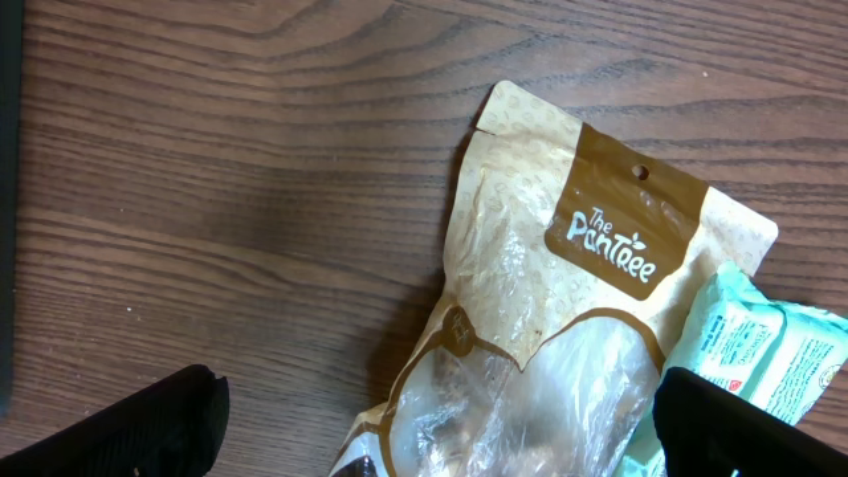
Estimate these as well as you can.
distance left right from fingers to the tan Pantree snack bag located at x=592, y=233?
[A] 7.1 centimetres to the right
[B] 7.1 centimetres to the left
[A]
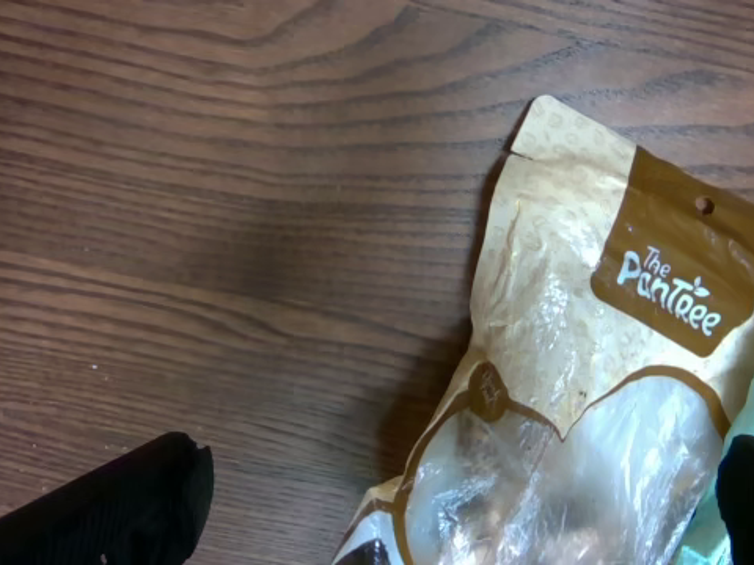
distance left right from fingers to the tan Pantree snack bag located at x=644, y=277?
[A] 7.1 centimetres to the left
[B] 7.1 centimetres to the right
[B]
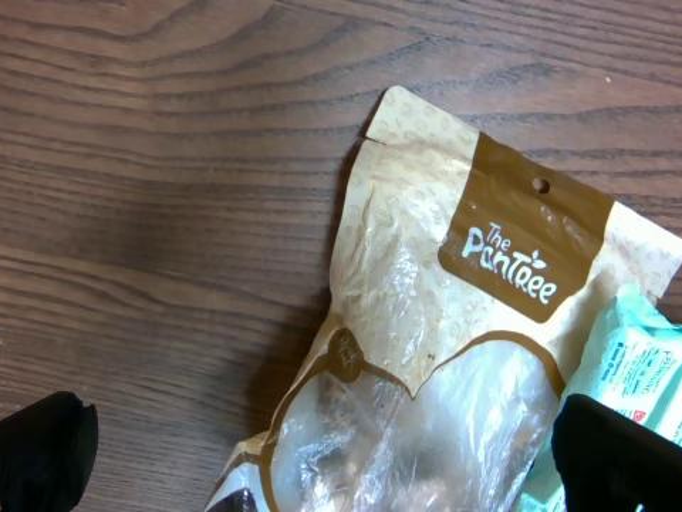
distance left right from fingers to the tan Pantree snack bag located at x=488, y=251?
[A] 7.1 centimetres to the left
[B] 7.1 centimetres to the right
[B]
